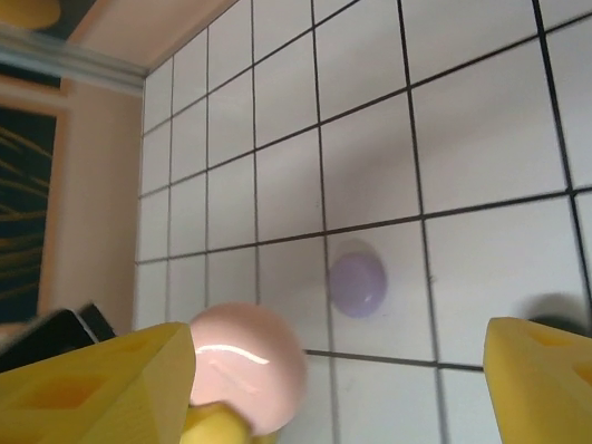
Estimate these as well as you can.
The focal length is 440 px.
Where along the depth axis is the pink charging case located at [244, 366], counting from the camera, in mm? 145 mm.
how far is the pink charging case located at [244, 366] off the gripper centerline, left or right, in mm? Left by 30 mm.
If I want the jaws centered on the pink charging case located at [244, 366] vertically in the wrist view, how far up or down do I go, in mm? Down by 47 mm.
